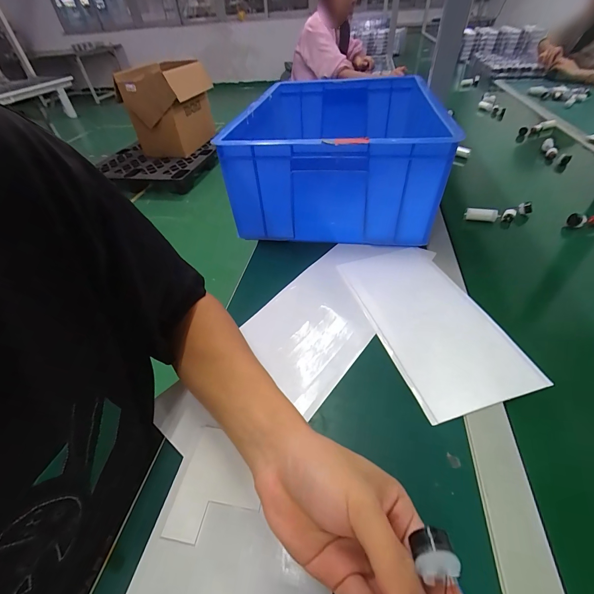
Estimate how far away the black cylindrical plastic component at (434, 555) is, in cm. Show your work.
Edges: (427, 525), (442, 581)
Actual size ≈ 3.0 cm
Size in the image = sqrt((442 - 427)^2 + (581 - 525)^2) = 58 px
Focal length ≈ 300 px
Distance = focal length * actual size / size in the image = 300 * 3.0 / 58 = 15.5 cm
